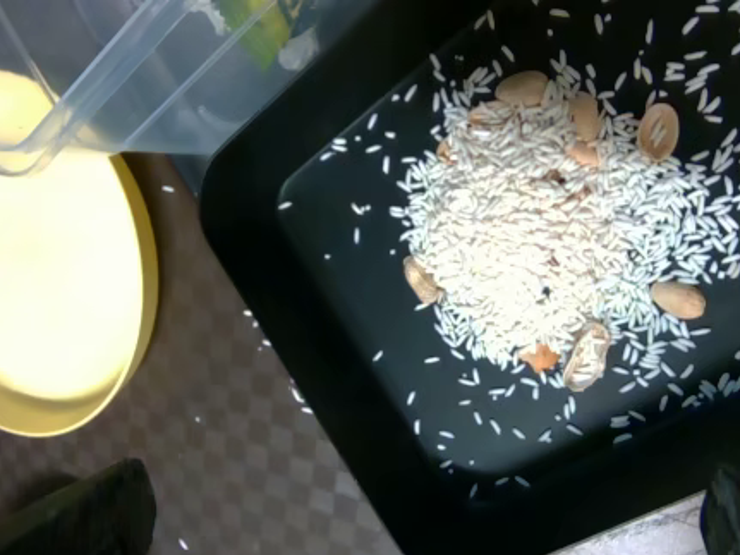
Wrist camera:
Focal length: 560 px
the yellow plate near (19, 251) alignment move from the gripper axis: Left: 22.1 centimeters and down: 2.7 centimeters
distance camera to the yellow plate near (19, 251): 30.2 centimeters
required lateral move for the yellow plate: Left
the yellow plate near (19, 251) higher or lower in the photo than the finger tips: Higher
